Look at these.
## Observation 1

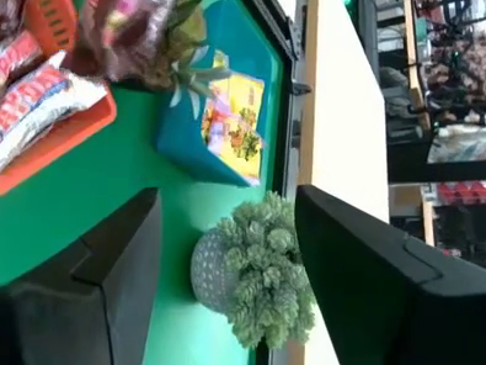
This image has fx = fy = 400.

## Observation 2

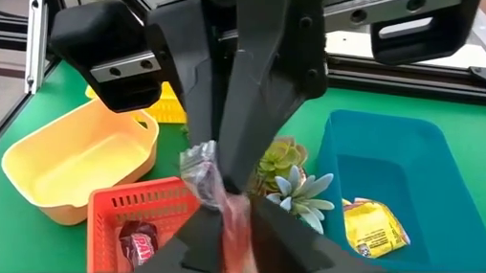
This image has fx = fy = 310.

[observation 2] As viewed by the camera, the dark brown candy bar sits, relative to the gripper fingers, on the left.
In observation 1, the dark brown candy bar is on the left.
